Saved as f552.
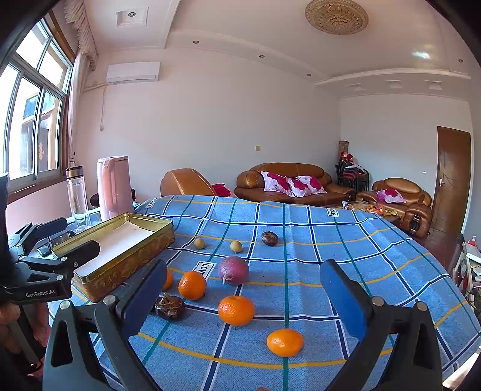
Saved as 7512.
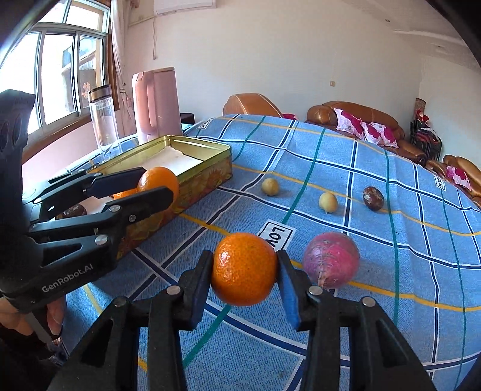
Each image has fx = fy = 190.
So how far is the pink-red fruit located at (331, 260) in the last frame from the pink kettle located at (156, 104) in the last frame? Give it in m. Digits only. 0.48
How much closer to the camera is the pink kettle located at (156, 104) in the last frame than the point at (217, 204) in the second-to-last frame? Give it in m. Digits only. 0.22
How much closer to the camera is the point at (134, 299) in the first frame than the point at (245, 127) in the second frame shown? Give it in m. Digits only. 0.36
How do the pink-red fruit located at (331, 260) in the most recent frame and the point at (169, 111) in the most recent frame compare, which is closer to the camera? pink-red fruit located at (331, 260) in the most recent frame
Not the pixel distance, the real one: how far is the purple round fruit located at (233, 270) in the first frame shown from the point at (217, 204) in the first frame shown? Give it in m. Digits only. 0.34
